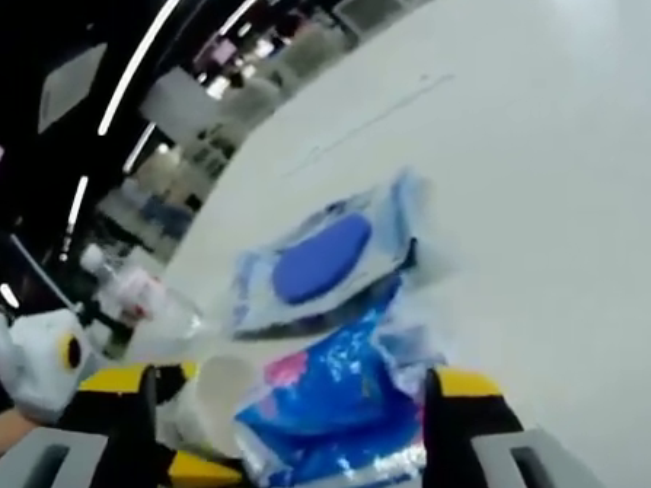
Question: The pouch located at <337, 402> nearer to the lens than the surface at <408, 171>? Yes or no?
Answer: Yes

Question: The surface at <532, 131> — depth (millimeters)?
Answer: The surface at <532, 131> sits about 185 millimeters away.

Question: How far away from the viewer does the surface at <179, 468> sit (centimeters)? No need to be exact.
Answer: 14 centimeters, roughly.

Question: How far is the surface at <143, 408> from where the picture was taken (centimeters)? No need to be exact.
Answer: It's about 7 centimeters away.

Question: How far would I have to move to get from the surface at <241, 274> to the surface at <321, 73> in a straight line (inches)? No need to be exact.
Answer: Approximately 87 inches.

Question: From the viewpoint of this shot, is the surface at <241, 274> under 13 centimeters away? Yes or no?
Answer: No

